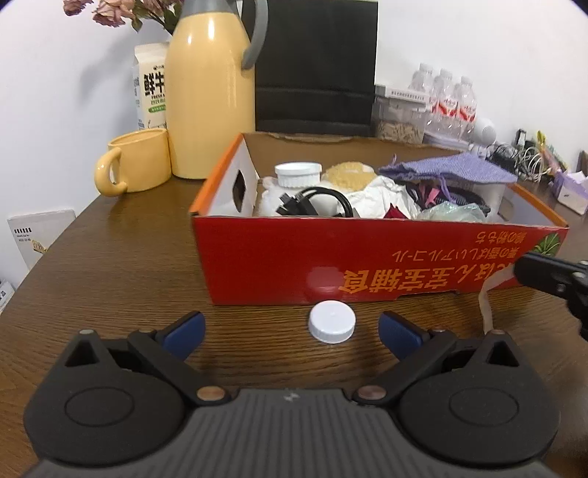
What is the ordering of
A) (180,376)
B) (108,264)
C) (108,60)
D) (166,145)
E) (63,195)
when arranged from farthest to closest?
(63,195) > (108,60) > (166,145) > (108,264) > (180,376)

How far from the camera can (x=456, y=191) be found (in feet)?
0.907

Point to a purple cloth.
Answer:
[448,167]

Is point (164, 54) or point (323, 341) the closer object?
point (323, 341)

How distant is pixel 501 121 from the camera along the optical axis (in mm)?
573

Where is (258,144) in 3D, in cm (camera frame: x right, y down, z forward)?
(-4.3, -13.0, 33.5)

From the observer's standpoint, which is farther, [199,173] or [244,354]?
[199,173]

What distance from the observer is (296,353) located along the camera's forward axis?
0.509ft

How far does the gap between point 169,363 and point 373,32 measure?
555mm

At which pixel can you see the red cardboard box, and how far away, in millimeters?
[279, 257], 157 millimeters

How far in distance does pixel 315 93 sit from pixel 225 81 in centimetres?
20.4

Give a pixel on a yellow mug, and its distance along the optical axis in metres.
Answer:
(135, 162), 0.327 metres

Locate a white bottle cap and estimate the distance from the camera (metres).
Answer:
(332,326), 0.160 metres

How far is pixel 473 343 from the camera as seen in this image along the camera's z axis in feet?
0.263

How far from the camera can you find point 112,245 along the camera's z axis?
24.1 cm

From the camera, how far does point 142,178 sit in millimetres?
344

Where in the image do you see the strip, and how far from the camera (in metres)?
(486, 305), 0.162 metres

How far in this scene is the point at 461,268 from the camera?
6.80 inches

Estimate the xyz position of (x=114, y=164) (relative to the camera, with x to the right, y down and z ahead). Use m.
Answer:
(-0.247, -0.113, 0.310)

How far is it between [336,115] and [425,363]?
1.625 ft

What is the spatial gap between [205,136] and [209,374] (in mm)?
312

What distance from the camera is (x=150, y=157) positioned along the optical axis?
339 millimetres

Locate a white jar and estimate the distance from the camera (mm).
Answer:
(298,174), 226 mm
